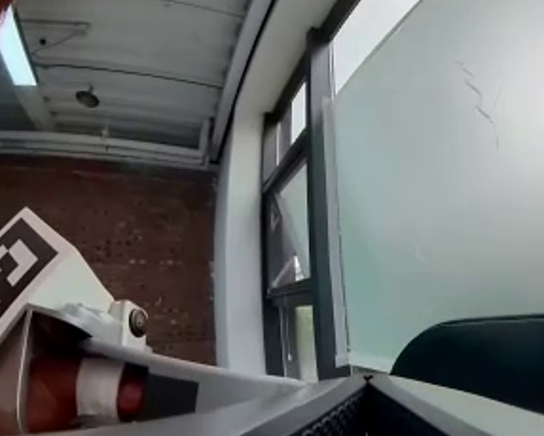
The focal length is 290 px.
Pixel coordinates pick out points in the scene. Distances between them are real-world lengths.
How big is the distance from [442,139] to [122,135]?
3.10 m

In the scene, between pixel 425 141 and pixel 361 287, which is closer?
pixel 425 141

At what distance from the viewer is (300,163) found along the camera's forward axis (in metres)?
1.69

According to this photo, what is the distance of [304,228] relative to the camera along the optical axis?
1.62m

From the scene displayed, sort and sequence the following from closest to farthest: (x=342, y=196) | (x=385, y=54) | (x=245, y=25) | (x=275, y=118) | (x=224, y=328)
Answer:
(x=385, y=54) < (x=342, y=196) < (x=245, y=25) < (x=224, y=328) < (x=275, y=118)

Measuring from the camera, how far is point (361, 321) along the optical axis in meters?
0.99

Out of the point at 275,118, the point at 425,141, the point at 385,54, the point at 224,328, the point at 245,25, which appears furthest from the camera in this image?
the point at 275,118

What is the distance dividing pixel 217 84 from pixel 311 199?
5.587 ft

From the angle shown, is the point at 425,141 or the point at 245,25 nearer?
the point at 425,141

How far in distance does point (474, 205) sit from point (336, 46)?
51.12 inches

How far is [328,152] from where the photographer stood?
1306 millimetres

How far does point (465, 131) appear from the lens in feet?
1.93

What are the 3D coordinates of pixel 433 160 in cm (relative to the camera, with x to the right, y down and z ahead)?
(43.1, -16.9, 69.7)

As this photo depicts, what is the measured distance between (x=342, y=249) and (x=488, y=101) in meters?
0.79

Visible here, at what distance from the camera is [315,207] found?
121.6 cm

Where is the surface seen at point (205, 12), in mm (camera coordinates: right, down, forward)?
(-511, -1328, 1768)

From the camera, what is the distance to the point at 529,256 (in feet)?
1.32

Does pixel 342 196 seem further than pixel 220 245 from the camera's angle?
No

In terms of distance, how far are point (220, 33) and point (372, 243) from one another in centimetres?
184.7

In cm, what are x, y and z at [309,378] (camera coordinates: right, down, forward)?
(18.0, 95.9, 158.8)

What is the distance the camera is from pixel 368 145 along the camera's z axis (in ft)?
3.36

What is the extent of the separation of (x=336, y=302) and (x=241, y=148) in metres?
1.50

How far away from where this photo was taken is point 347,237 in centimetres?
112.7
